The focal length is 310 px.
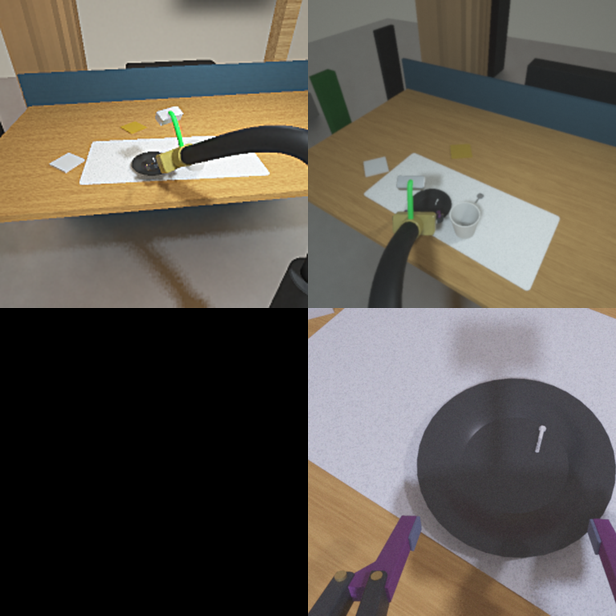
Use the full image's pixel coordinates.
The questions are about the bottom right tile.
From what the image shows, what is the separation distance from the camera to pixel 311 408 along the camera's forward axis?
11.35 inches

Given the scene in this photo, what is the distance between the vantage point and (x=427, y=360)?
0.988ft

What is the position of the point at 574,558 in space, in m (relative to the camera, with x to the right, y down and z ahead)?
(0.079, 0.068, 0.208)

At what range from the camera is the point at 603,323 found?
302 millimetres

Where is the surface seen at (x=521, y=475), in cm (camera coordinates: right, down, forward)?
(4.6, 1.0, 23.5)

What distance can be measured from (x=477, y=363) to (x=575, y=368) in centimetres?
9.3

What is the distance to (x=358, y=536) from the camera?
0.770 ft

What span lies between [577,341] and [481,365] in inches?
3.94

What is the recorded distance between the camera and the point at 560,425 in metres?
0.246

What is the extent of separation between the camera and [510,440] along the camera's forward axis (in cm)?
24.9

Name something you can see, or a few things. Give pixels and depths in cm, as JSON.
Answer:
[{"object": "plate", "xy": [506, 472], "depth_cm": 23.8}, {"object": "bolt", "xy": [541, 431], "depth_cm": 24.6}]

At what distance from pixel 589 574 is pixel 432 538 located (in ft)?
0.369

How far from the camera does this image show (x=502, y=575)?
0.209 m

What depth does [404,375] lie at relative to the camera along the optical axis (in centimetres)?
29.5

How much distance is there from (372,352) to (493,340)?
11.7cm
